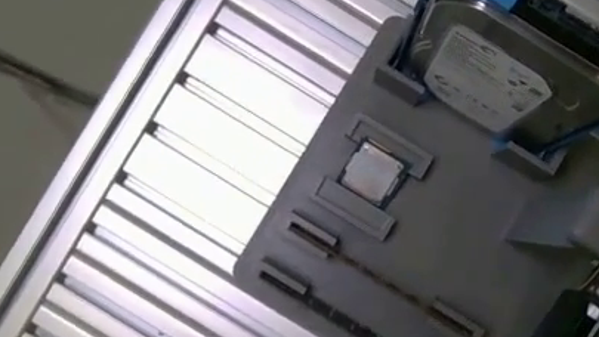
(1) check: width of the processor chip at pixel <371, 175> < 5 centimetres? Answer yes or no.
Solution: yes
